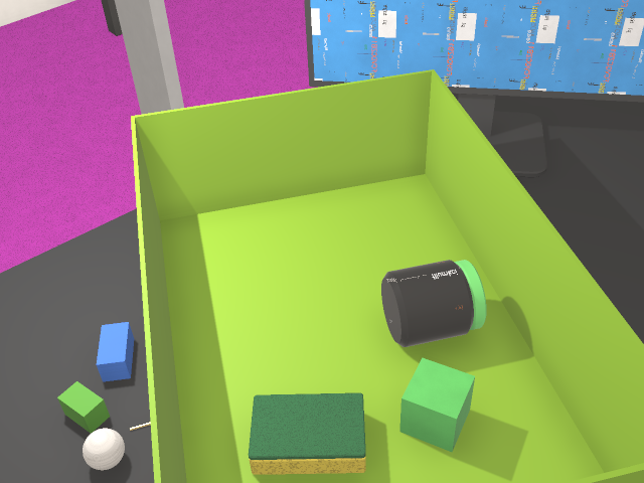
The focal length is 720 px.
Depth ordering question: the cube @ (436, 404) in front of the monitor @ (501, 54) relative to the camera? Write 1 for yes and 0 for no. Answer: 1
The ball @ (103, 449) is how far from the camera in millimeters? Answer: 690
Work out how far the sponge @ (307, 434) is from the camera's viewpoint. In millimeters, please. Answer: 693
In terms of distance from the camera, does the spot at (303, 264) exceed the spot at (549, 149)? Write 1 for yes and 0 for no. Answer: 0
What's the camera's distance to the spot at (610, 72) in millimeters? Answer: 1008
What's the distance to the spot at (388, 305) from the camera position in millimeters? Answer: 804
